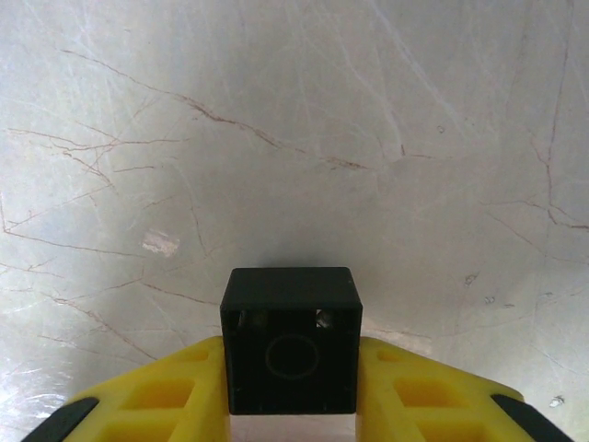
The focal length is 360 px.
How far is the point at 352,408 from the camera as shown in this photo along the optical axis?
0.277 ft

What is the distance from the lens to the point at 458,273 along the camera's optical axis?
0.348 feet

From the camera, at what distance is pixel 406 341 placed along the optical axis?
11.3 cm

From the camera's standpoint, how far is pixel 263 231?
0.331ft

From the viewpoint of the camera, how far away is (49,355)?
0.113m

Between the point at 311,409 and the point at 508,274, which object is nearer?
the point at 311,409

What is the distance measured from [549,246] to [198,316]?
0.105 metres

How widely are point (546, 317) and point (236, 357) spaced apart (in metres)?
0.096

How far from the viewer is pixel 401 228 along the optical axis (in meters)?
0.101

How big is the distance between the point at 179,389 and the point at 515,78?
105 millimetres

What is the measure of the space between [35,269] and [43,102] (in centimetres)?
4.7

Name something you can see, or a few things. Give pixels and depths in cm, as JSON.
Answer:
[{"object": "black cube", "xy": [291, 351], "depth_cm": 8.4}]

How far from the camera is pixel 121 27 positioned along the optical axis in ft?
0.274

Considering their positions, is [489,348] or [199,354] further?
[489,348]

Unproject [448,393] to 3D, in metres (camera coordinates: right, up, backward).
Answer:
(0.030, -0.032, -0.067)

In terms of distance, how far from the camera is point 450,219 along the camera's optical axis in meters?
0.100

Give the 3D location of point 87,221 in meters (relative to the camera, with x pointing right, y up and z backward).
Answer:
(-0.056, 0.000, -0.099)
